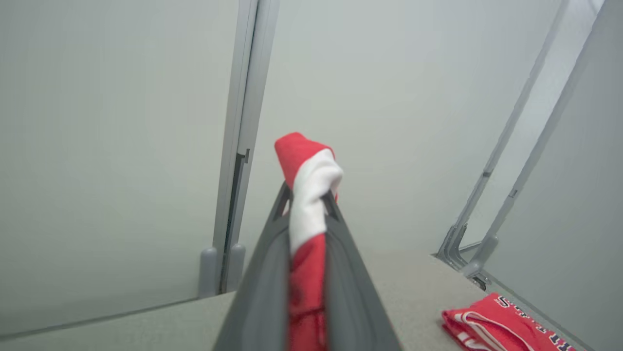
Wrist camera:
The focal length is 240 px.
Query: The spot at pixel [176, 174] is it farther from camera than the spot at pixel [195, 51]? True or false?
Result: true
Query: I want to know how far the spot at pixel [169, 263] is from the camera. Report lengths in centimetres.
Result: 55.8 centimetres
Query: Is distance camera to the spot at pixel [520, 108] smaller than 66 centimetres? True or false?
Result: false
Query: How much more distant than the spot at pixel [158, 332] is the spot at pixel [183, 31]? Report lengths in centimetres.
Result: 12.8 centimetres
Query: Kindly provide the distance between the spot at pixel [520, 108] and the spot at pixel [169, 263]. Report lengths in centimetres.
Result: 127.7 centimetres
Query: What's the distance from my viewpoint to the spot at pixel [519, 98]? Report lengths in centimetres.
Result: 89.8 centimetres
